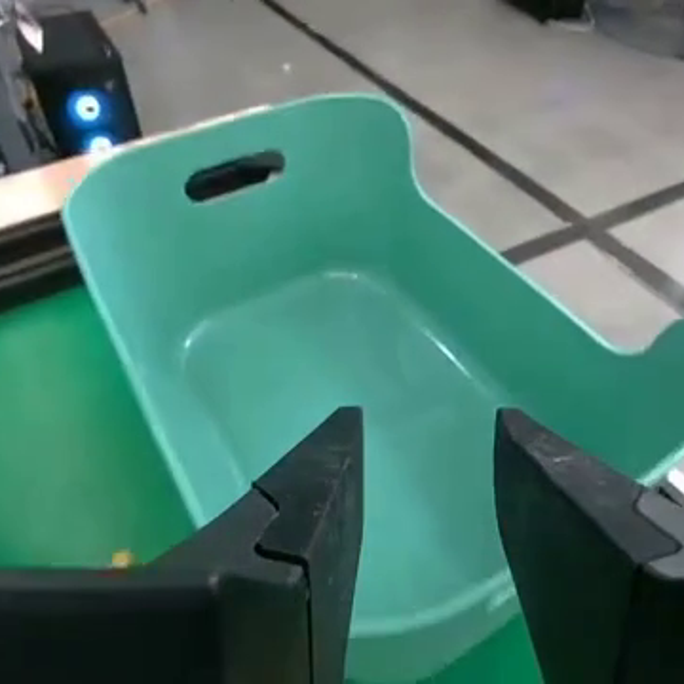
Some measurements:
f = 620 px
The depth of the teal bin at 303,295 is 409 mm.
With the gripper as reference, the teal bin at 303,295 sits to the left.
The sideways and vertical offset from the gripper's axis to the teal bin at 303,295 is 61 mm left and 62 mm down.
